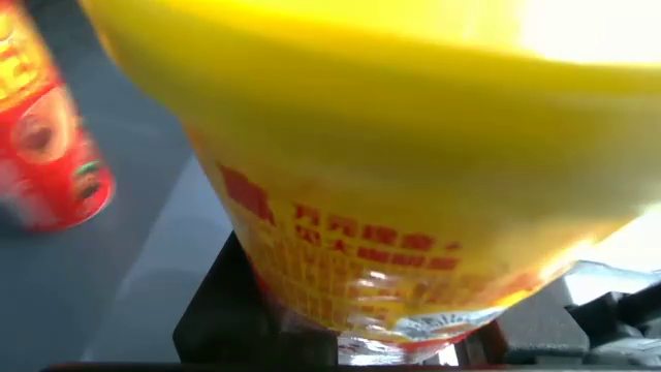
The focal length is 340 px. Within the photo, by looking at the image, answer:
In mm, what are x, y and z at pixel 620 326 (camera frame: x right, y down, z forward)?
(258, 120, 297)

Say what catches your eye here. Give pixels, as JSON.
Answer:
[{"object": "tube", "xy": [392, 207]}]

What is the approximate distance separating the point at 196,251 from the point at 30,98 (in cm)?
13.4

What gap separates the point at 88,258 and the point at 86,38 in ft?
0.890

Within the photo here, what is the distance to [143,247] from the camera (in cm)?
24.4

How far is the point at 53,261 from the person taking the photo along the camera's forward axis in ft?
0.737

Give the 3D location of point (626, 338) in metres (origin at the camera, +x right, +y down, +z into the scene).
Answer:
(0.259, 0.129, 0.293)

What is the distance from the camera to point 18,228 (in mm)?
234

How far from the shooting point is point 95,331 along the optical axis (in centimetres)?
20.3

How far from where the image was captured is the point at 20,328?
0.196 meters

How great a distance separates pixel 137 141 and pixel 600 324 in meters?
0.459

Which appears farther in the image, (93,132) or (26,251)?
(93,132)

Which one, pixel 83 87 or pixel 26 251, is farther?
pixel 83 87

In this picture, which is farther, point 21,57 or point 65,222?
point 65,222

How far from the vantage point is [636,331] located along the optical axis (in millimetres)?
293

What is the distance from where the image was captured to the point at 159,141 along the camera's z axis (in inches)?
12.20

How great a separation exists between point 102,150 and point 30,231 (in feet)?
0.285

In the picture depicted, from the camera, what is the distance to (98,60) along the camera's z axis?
1.184 feet
